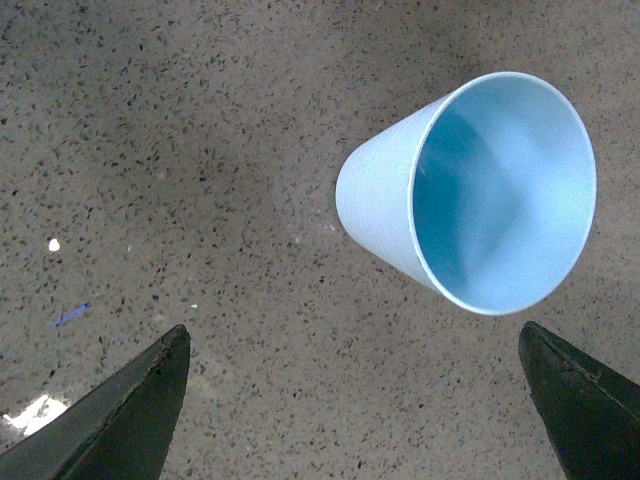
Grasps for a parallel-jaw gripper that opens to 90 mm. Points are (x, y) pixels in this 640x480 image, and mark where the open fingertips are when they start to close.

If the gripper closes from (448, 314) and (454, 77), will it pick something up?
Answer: Yes

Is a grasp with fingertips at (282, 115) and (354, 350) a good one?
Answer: No

